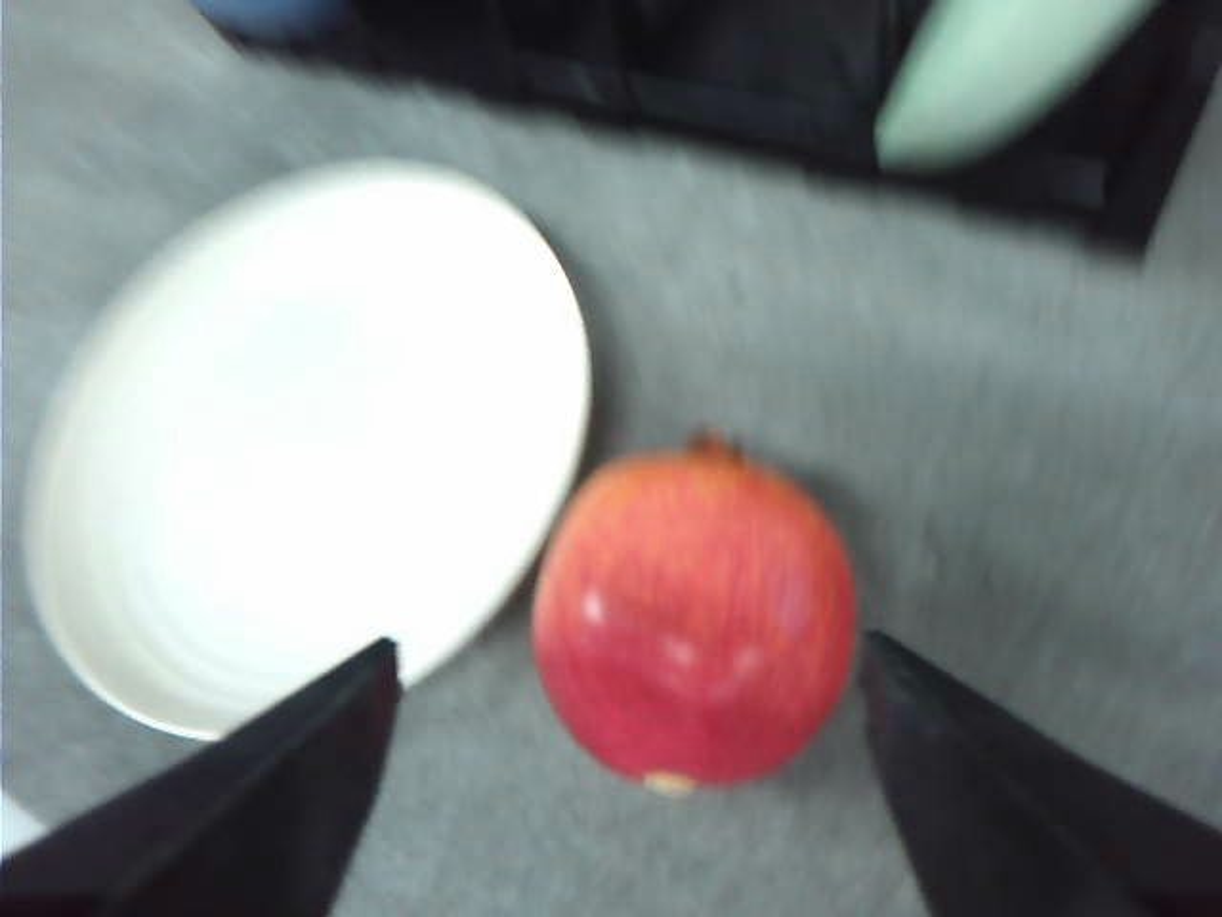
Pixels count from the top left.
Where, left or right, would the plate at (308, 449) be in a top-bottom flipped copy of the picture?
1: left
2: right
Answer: 1
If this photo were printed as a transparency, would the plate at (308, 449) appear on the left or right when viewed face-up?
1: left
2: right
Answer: 1
